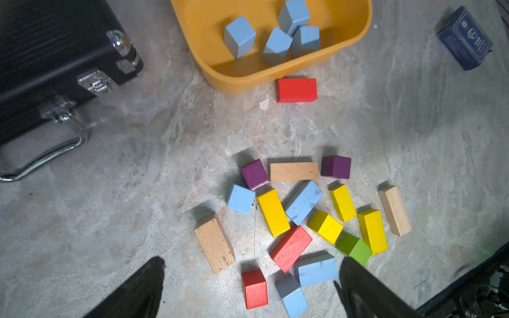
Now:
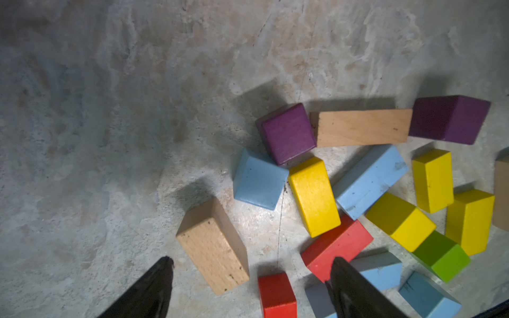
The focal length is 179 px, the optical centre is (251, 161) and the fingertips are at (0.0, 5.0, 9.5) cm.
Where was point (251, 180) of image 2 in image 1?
[235, 196]
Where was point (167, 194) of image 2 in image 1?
[187, 210]
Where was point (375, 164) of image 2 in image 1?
[304, 191]
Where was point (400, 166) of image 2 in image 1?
[318, 192]
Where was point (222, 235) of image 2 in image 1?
[219, 229]
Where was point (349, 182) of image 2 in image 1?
[291, 201]
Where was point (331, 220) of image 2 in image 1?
[284, 225]
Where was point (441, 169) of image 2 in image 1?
[343, 194]
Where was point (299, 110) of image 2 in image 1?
[258, 162]
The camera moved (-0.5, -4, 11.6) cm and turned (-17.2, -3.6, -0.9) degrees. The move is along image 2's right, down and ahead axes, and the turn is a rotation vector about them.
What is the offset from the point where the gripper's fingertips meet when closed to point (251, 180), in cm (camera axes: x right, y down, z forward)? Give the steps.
Same point in image 1: (235, 196)
Lens distortion: small, but non-square pixels can throw off triangulation
Estimated depth ≈ 11.9 cm
Right of the camera ≈ 0.0 cm
Down from the camera ≈ 1.1 cm
From the fingertips = (right, down, depth) - fingertips = (0.0, 1.1, 11.9) - (0.0, 5.0, 9.5) = (0.0, -3.9, 2.4) cm
Would the fingertips close on that exact spot? no
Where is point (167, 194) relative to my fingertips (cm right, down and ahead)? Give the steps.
Same point in image 1: (187, 210)
Lens distortion: small, but non-square pixels can throw off triangulation
Estimated depth ≈ 14.5 cm
Right of the camera ≈ -6.8 cm
Down from the camera ≈ 2.5 cm
From the fingertips = (right, down, depth) - fingertips = (-6.8, 2.5, 14.5) - (0.0, 5.0, 9.5) = (-6.8, -2.5, 5.0) cm
Would the fingertips close on that exact spot? no
